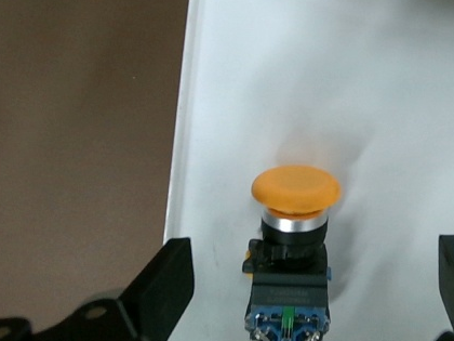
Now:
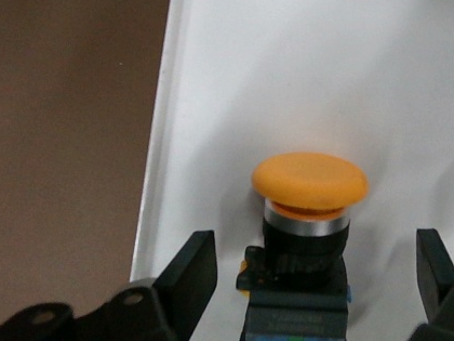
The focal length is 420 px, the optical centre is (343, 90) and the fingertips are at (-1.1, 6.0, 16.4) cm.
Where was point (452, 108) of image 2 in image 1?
[409, 123]
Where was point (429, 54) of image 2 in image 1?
[389, 83]
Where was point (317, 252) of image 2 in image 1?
[303, 243]
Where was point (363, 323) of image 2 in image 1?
[344, 295]
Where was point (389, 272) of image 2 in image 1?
[364, 255]
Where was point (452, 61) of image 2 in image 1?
[408, 86]
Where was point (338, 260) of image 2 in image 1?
[320, 248]
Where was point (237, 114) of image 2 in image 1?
[240, 136]
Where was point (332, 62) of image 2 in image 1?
[312, 93]
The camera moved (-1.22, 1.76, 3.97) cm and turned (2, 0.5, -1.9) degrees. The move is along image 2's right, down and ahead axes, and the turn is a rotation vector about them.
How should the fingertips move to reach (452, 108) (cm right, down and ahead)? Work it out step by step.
Match in image 1: (409, 123)
Lens distortion: small
With the camera's turn undone = (409, 123) rotated by (-2, -0.5, 1.9) degrees = (404, 140)
Parallax in x = 404 − 452 = -48 px
Pixels from centre = 404 − 343 = 61 px
Depth = (focal length × move right − pixels from centre × move ahead) / parallax = (420 × (-1.22) − 61 × 3.97) / (-48) = (-512.4 − 242.17) / (-48) = -754.57 / (-48) = 15.7 cm
Right of the camera = (x − centre x) × depth / focal length = (452 − 343) × 15.7 / 420 = 4.1 cm
Down from the camera = (y − centre y) × depth / focal length = (108 − 90) × 15.7 / 420 = 0.7 cm
Offset = (right, down, depth) − fingertips = (4.1, 0.7, 15.7) − (-1.1, 6.0, 16.4) = (5.2, -5.3, -0.7) cm
Between the fingers? no
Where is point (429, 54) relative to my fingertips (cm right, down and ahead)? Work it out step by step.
Match in image 1: (389, 83)
Lens distortion: small
With the camera's turn undone = (389, 83) rotated by (-2, -0.5, 1.9) degrees = (385, 99)
Parallax in y = 99 − 54 = 45 px
Pixels from centre = 99 − 90 = 9 px
Depth = (focal length × move down − pixels from centre × move ahead) / parallax = (420 × 1.76 − 9 × 3.97) / 45 = (739.2 − 35.73) / 45 = 703.47 / 45 = 15.6 cm
Right of the camera = (x − centre x) × depth / focal length = (429 − 343) × 15.6 / 420 = 3.2 cm
Down from the camera = (y − centre y) × depth / focal length = (54 − 90) × 15.6 / 420 = -1.3 cm
Offset = (right, down, depth) − fingertips = (3.2, -1.3, 15.6) − (-1.1, 6.0, 16.4) = (4.3, -7.3, -0.8) cm
Between the fingers? no
